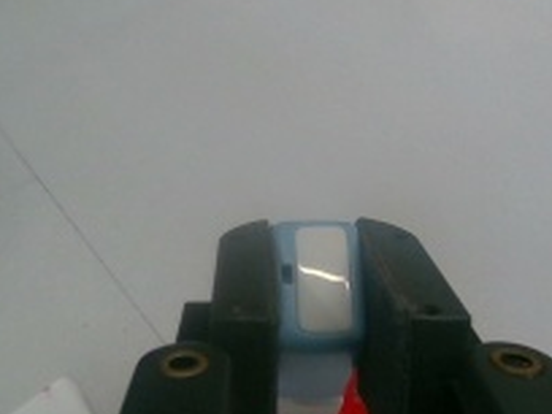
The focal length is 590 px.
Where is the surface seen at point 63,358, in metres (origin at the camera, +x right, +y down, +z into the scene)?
(-0.072, 0.052, 0.196)

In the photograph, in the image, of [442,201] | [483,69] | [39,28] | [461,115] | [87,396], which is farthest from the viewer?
[39,28]

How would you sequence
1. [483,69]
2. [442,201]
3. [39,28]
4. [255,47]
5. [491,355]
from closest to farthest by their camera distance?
[491,355] → [442,201] → [483,69] → [255,47] → [39,28]

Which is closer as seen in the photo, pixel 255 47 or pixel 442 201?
pixel 442 201

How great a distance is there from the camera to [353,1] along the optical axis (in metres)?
0.347

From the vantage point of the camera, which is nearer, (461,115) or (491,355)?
(491,355)

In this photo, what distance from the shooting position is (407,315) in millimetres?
74

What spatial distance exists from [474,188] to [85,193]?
0.163 meters

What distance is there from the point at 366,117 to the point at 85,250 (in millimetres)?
138

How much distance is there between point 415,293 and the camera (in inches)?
3.09

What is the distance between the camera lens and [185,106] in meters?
0.287

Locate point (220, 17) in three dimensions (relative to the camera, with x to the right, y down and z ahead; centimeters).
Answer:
(-3.2, -10.8, 34.1)

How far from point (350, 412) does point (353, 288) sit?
0.292ft

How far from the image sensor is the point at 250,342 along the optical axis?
75 millimetres

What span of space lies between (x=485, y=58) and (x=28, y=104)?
23.2 cm

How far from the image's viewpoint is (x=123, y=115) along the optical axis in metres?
0.285

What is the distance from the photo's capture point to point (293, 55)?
1.026ft

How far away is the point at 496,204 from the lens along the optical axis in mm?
236

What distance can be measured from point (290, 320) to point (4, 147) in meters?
0.229

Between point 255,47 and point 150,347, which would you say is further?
point 255,47

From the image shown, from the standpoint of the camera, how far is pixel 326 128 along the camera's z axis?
0.891 feet

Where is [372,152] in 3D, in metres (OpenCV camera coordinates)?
(0.042, -0.023, 0.259)

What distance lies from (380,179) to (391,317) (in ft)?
0.572
